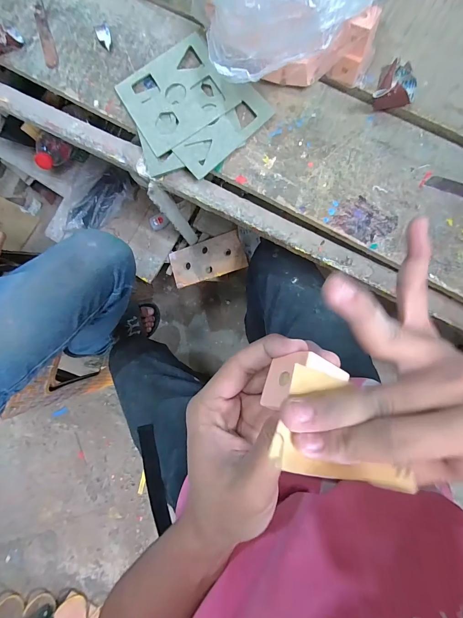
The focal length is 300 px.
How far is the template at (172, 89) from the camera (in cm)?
41.5
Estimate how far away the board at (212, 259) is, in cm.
72.2
